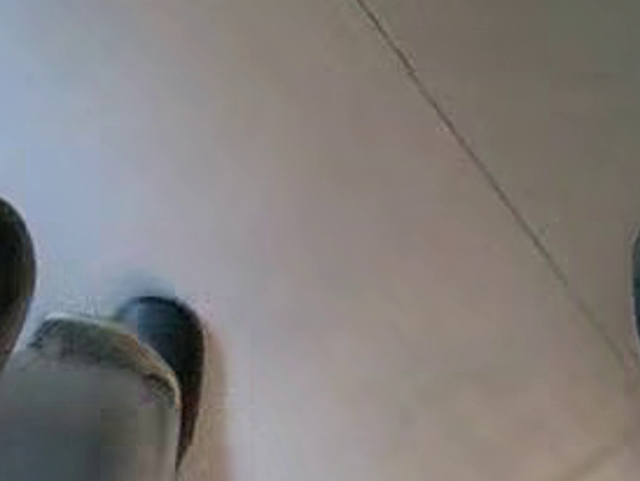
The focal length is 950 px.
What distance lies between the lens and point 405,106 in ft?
2.006

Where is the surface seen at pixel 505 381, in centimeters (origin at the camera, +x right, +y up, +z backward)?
(11.9, -9.1, -63.3)

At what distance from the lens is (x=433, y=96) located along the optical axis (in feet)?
2.048

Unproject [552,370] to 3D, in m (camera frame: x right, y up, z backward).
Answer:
(0.149, -0.083, -0.633)

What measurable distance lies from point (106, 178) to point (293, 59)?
5.67 inches

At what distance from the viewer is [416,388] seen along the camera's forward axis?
0.635m

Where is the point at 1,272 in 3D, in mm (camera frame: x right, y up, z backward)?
(-32, -3, -92)

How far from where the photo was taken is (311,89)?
609 millimetres

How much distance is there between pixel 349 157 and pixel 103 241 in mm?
169

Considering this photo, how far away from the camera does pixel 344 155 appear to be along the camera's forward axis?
615mm

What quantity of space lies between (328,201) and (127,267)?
0.453 feet

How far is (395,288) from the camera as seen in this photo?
24.72 inches

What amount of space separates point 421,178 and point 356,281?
7.9cm

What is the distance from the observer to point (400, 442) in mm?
639

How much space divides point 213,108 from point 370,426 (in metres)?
0.232

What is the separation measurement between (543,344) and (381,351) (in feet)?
0.341

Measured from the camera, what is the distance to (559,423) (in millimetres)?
637

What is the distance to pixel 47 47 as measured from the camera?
595mm
